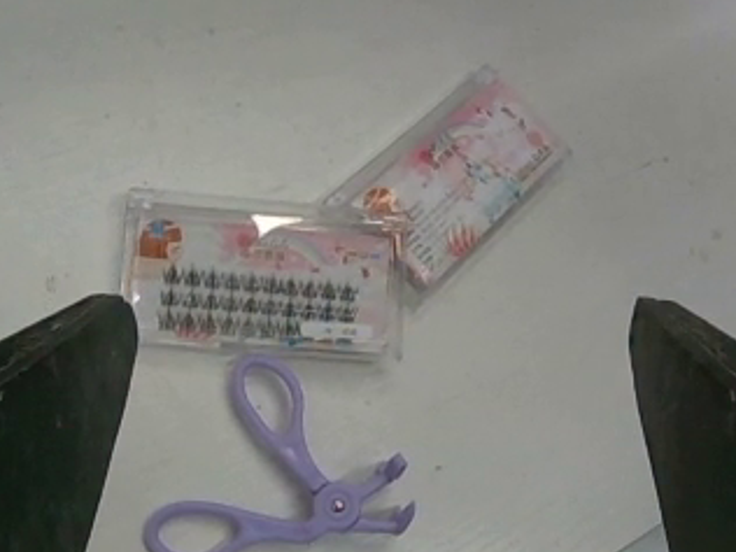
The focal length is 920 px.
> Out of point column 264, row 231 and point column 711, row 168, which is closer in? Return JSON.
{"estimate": "point column 264, row 231"}
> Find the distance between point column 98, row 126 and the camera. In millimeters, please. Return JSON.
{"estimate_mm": 392}
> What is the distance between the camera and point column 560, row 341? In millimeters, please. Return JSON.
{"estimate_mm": 430}
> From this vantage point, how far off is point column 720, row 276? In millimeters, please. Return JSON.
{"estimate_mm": 471}
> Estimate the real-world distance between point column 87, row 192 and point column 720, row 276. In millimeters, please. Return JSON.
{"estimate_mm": 315}
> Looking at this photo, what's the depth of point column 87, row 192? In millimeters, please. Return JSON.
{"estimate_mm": 383}
